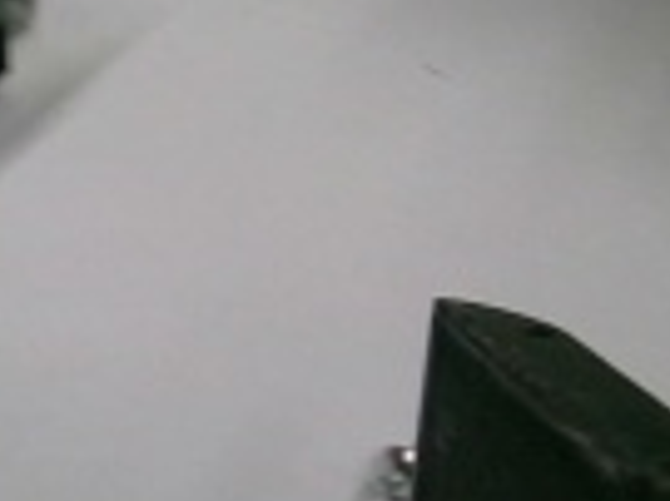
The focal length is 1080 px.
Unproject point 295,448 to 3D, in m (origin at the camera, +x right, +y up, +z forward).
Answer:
(-0.007, -0.033, 0.179)

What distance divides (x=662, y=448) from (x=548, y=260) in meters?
0.149

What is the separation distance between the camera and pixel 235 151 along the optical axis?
0.755ft

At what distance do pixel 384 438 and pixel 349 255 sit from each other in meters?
0.044

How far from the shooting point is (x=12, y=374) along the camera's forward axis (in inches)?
6.83

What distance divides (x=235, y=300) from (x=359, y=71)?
82 mm

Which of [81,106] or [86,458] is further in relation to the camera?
[81,106]

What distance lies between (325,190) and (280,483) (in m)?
0.075

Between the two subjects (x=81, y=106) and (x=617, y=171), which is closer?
(x=81, y=106)

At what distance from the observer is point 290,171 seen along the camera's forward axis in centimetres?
23.0

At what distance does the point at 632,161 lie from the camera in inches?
10.27

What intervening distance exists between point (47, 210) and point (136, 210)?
0.057 ft

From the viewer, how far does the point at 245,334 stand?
194 mm

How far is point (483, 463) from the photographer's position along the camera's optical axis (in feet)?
0.315

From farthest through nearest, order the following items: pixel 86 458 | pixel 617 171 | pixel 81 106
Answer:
pixel 617 171
pixel 81 106
pixel 86 458

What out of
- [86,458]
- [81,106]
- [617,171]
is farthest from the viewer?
[617,171]

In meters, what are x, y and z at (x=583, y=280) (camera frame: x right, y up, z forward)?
(0.047, -0.007, 0.227)

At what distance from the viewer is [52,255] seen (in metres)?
0.196

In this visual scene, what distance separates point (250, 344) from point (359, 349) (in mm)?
20

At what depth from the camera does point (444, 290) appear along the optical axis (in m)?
0.215

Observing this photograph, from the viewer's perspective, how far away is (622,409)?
0.088 meters

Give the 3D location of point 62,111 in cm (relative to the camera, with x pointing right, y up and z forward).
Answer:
(-5.8, 3.0, 22.6)

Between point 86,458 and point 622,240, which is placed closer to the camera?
point 86,458
